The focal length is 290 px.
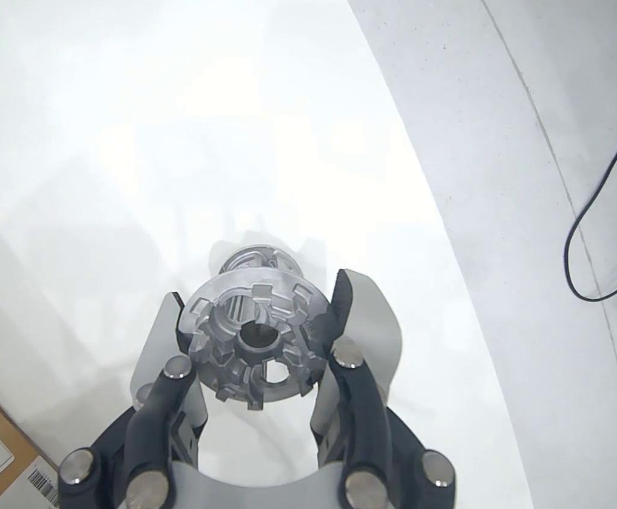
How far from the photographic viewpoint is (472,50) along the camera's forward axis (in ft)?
2.234

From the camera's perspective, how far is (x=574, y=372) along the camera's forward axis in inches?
34.00

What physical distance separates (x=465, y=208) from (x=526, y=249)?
0.628 ft

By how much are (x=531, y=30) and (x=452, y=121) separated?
0.842 ft

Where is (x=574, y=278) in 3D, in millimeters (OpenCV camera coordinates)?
(675, 64, 792)

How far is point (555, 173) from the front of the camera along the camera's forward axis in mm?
736

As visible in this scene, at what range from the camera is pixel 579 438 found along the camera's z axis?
91.4 centimetres

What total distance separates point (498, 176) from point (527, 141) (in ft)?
0.320

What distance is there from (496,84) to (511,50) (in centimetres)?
7.6

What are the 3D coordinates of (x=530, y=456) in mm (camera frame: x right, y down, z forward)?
(700, 635, 914)

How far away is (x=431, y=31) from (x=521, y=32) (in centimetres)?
19.9

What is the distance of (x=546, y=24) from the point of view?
0.680 metres

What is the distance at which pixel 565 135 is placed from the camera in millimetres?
723

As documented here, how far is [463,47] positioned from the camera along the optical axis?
67.9 cm

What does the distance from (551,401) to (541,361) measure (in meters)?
0.158

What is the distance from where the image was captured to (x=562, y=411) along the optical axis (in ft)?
2.926

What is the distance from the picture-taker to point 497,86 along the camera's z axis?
0.695 metres

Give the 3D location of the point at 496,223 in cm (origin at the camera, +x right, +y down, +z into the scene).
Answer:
(44.9, -6.7, 75.9)
